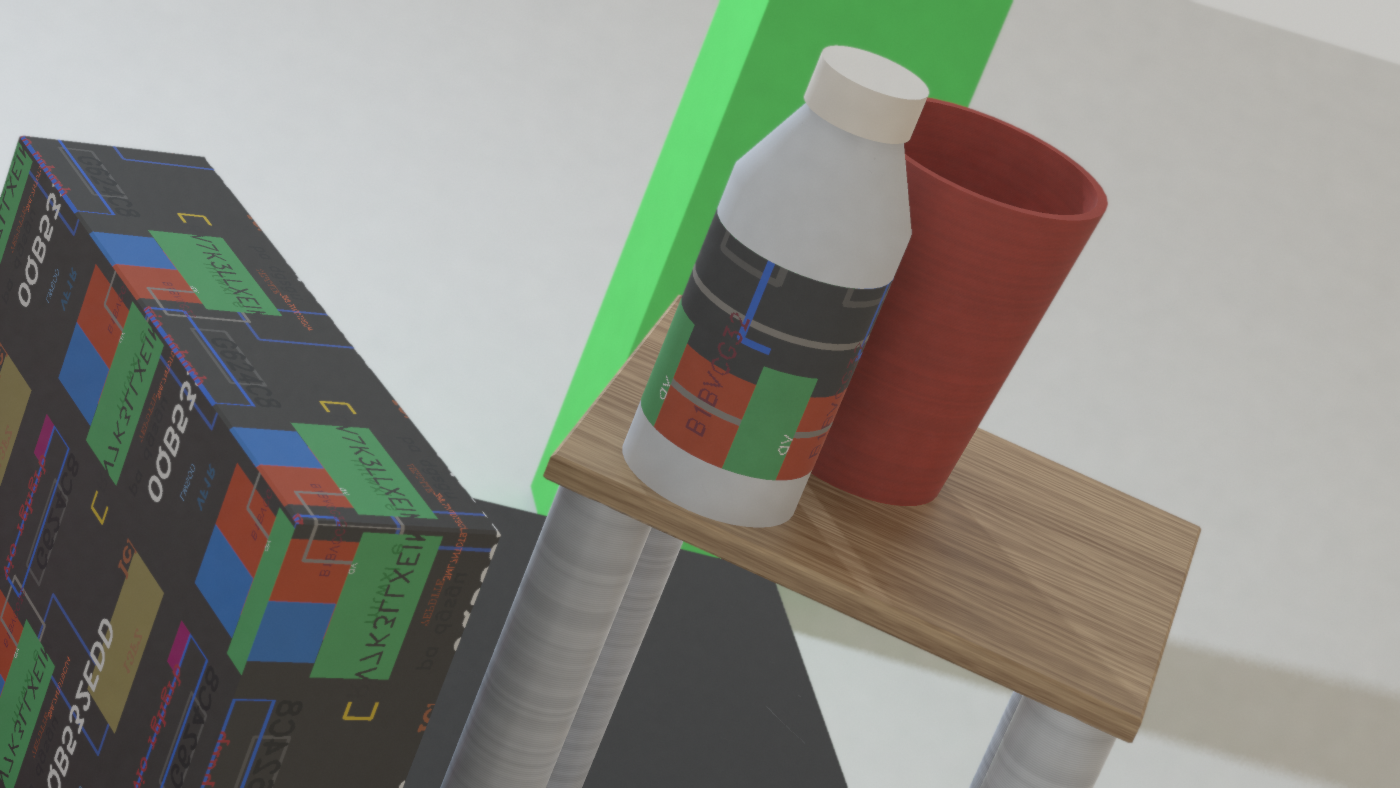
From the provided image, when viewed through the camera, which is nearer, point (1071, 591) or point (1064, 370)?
point (1071, 591)

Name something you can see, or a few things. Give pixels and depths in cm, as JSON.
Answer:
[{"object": "bottle", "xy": [782, 299], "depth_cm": 98.4}]

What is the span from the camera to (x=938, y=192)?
1.011 meters

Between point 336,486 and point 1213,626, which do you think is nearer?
point 336,486

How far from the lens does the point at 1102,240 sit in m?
4.911

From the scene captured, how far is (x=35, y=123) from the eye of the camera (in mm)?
4009

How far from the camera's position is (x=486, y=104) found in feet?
14.902

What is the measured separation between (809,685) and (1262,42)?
15.163ft

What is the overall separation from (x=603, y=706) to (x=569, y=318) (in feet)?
9.511

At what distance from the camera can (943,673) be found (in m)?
3.627

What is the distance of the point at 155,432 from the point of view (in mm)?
945

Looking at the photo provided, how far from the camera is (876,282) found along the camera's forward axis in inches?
38.99

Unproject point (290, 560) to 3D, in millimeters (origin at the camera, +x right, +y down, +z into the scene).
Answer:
(-96, 39, 888)

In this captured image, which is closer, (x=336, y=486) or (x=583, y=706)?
(x=336, y=486)

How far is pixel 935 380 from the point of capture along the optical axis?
103.8 centimetres

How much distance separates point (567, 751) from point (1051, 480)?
0.177 metres

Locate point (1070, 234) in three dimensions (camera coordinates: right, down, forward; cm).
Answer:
(10.0, -4.3, 102.3)
